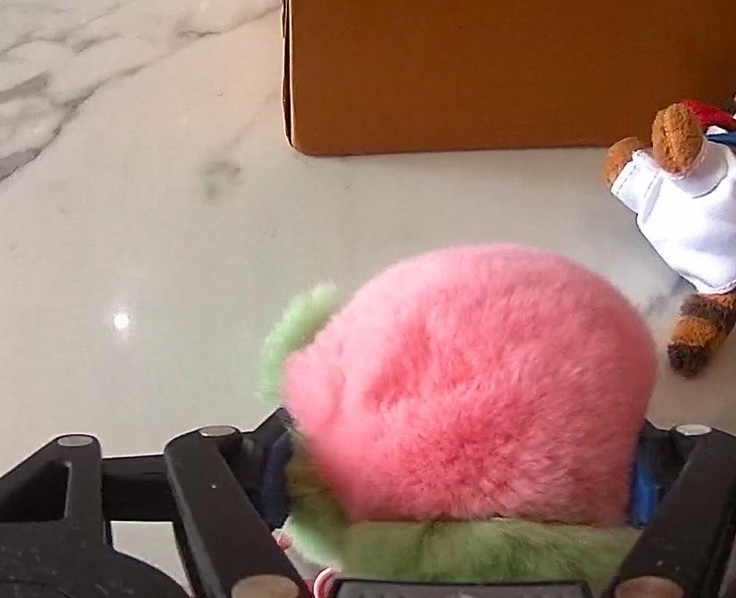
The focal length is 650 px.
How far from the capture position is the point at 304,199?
0.22m

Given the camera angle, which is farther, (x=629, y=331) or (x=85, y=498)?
(x=629, y=331)

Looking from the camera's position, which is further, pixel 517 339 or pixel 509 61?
pixel 509 61

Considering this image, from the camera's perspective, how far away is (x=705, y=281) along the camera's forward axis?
178mm

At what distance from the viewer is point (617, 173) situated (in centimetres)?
19.1

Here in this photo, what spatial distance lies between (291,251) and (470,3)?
0.317ft

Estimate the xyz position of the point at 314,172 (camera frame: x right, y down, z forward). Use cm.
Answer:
(-1.9, -4.5, 22.9)

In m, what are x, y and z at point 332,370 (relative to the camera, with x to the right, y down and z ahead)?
(-0.006, 0.013, 0.118)

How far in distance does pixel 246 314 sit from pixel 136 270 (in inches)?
1.62

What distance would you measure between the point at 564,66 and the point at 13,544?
214mm

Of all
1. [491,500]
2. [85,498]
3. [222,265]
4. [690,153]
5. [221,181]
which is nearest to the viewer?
[85,498]

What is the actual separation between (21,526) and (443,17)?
0.594 feet

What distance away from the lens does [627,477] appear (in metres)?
0.10

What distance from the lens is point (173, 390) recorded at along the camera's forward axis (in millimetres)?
175

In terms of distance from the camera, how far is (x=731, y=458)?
8.9 cm

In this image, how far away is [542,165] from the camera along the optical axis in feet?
0.78

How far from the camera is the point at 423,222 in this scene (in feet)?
0.71

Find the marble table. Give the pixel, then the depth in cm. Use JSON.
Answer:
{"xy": [18, 153], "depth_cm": 23.0}
